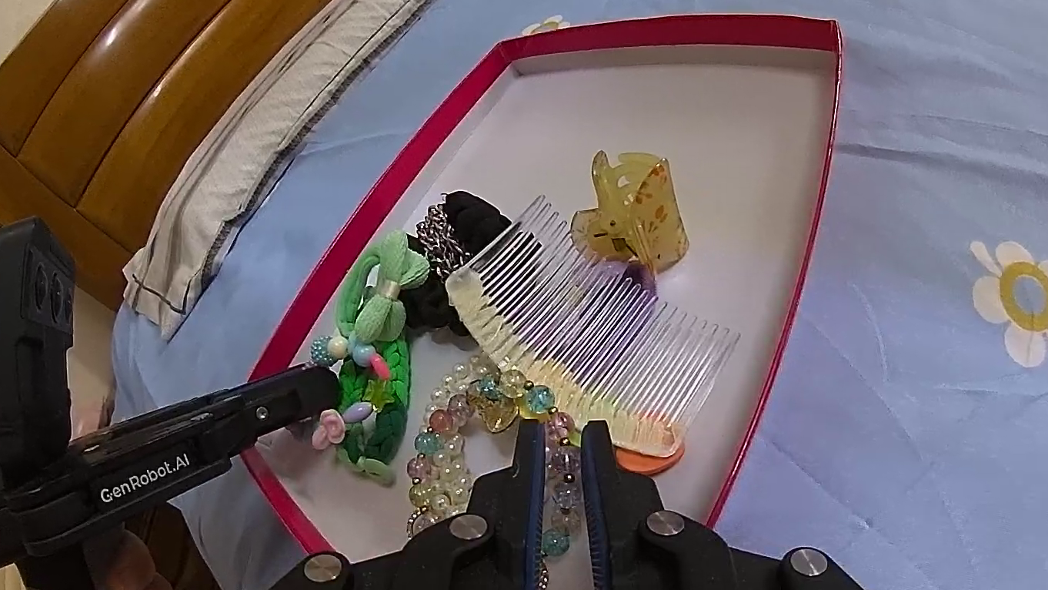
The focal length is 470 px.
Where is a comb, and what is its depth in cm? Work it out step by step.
Pixel: (557, 313)
Edges: (479, 253), (699, 408)
Size in pixels = sqrt((699 - 479)**2 + (408 - 253)**2) = 269 px
Real size ~ 8.2 cm
Distance = focal length * real size / size in pixels = 470 * 8.2 / 269 = 14.3 cm
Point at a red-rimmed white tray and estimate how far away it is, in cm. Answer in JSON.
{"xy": [732, 97], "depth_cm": 19.4}
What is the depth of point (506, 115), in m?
0.268
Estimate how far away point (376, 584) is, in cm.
6.7
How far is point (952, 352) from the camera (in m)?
0.103
